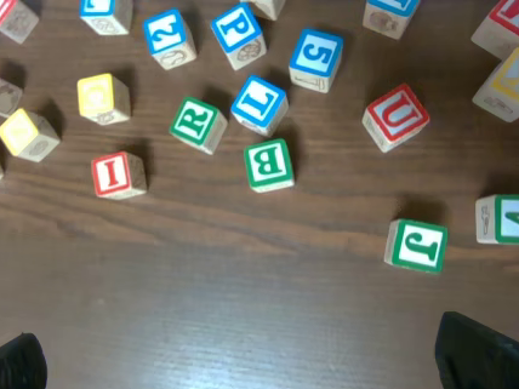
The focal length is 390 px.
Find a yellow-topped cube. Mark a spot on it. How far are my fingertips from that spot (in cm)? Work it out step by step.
Where the fingertips would meet: at (226, 360), depth ≈ 9.5 cm
Yellow-topped cube: at (103, 92), depth ≈ 30.7 cm
Ahead = object depth - fingertip depth = 30.7 - 9.5 = 21.2 cm
Right of the fingertips ≈ -9.7 cm
Down from the fingertips ≈ -13.2 cm
Distance = √(ahead² + right² + down²) = √(21.2² + (-9.7)² + (-13.2)²) = 26.8 cm
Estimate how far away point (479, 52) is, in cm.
27.6
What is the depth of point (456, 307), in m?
0.269
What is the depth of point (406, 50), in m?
0.287
